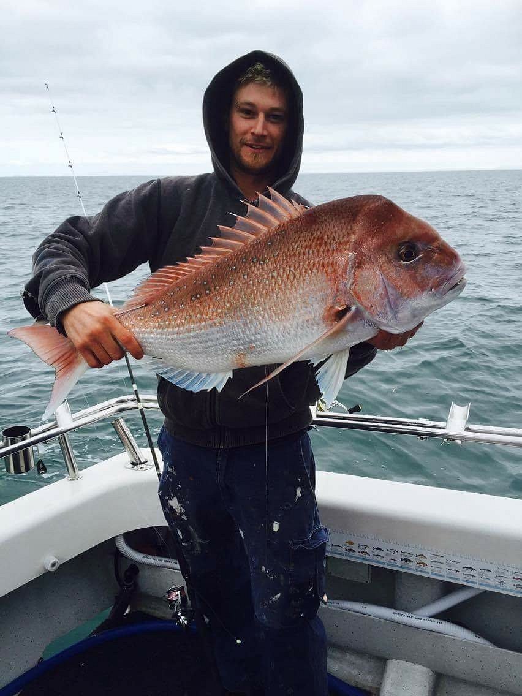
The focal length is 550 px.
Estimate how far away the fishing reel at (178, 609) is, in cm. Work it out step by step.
Edges: (173, 585), (185, 628)
Real span ~ 24.2 cm
Span in the image = sqrt((185 - 173)**2 + (628 - 585)**2) = 45 px
Distance = focal length * real span / span in the image = 550 * 24.2 / 45 = 295.8 cm
